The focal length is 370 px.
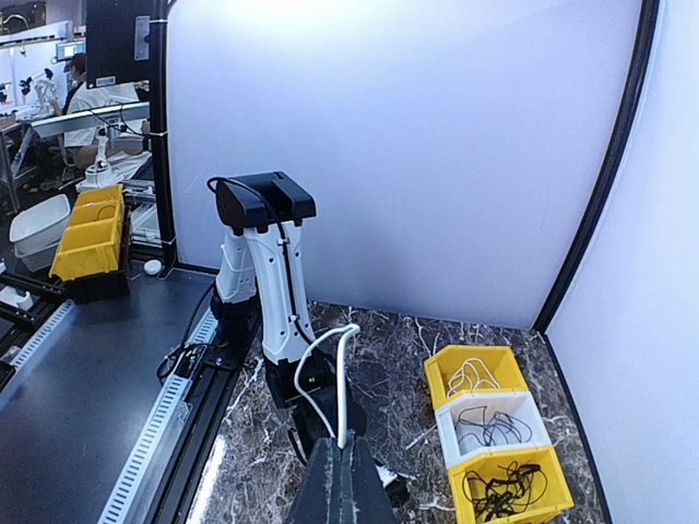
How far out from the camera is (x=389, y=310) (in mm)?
955

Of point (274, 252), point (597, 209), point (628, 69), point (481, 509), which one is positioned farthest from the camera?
point (597, 209)

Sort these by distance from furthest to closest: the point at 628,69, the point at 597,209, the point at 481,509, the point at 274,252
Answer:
the point at 597,209 > the point at 628,69 > the point at 481,509 > the point at 274,252

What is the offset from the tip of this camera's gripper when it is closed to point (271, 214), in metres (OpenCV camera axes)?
(-0.082, -0.110, 0.348)

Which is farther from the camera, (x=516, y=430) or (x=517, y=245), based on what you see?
(x=517, y=245)

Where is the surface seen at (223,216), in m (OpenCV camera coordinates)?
(-0.153, -0.061, 0.475)

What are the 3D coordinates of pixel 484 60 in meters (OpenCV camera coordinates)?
(0.283, -0.394, 0.620)

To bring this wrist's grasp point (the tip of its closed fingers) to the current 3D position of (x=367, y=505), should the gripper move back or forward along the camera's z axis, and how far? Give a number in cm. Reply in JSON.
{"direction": "back", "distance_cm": 3.3}

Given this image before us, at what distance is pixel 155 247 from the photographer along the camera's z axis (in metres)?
0.995

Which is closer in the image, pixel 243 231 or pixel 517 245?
pixel 243 231

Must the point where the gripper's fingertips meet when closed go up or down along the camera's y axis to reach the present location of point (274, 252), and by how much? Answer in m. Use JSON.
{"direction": "up", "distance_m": 0.064}

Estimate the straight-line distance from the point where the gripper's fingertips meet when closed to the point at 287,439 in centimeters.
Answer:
54.5

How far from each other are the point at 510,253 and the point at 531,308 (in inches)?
7.72

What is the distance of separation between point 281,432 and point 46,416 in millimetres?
443

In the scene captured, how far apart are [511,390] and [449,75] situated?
607 mm

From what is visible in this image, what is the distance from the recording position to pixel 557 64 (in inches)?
23.58

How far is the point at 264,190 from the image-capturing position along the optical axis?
1.544 feet

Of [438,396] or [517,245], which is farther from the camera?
[517,245]

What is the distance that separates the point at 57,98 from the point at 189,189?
2446mm

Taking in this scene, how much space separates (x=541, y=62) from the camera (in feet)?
1.979

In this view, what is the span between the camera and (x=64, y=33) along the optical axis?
8.807 ft

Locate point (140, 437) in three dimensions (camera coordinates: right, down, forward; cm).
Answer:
(-33.3, 29.2, 52.0)

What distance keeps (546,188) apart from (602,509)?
26.70 inches

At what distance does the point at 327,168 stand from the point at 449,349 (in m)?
0.446

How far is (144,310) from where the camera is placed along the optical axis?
776 millimetres

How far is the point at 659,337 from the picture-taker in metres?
0.487

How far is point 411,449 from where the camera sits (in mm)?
581
